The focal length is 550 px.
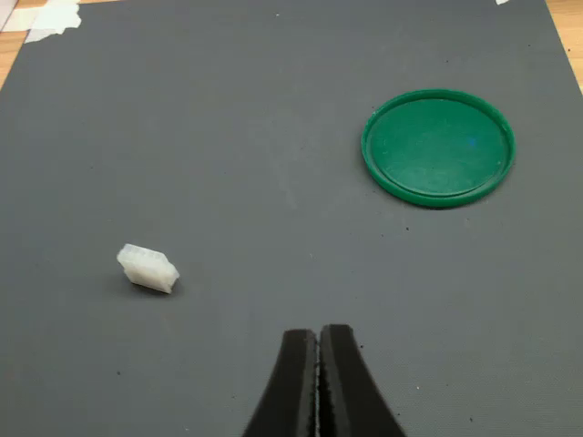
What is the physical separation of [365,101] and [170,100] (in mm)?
136

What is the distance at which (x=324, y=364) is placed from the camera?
16.1 centimetres

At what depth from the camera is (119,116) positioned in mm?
386

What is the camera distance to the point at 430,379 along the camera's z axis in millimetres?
254

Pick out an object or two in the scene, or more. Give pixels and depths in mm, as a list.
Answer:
- green lid (438, 146): 329 mm
- white terminal (148, 268): 284 mm

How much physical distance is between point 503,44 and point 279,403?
1.075ft

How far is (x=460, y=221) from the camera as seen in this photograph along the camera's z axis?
0.300m

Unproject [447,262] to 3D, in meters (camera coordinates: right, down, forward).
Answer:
(0.081, 0.023, 0.287)

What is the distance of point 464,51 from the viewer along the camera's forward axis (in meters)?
0.377

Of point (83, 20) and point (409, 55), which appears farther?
point (83, 20)

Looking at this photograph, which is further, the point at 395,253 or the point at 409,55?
the point at 409,55

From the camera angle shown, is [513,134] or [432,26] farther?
[432,26]

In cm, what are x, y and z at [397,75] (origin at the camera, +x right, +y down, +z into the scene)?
(7.1, -9.6, 37.3)

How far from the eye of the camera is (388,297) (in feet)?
0.920

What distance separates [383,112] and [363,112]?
0.014 m

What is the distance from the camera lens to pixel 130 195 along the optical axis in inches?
13.48

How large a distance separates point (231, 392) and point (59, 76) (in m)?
0.286

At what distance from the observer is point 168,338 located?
0.283 metres
